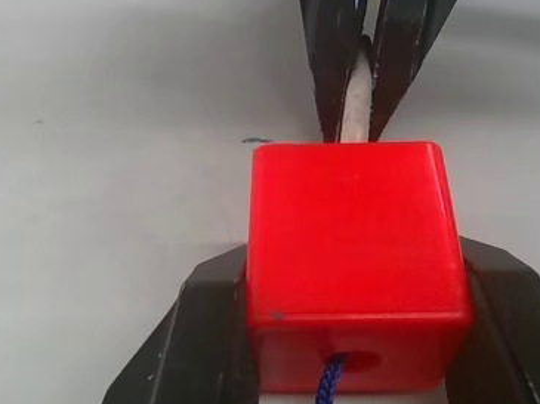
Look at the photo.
**If one sentence says the red block located at (x=357, y=275) is not left of centre and another says the red block located at (x=357, y=275) is not right of centre, which sentence is wrong, the first or the second?**
the second

**Which vertical edge of the picture, left or right, is nearest to the red block located at (x=357, y=275)?**
right

